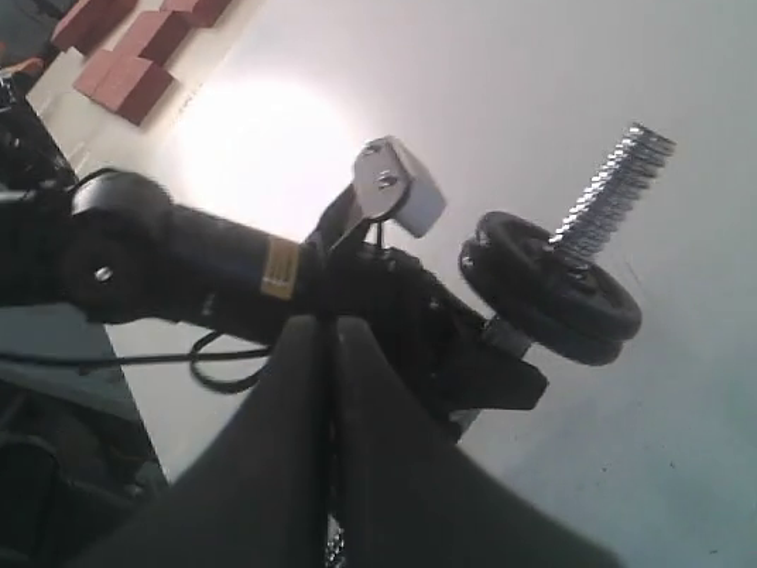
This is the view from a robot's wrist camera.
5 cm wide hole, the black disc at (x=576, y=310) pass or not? Yep
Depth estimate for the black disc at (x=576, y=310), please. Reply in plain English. The scene depth at the black disc at (x=576, y=310) is 28.2 cm.
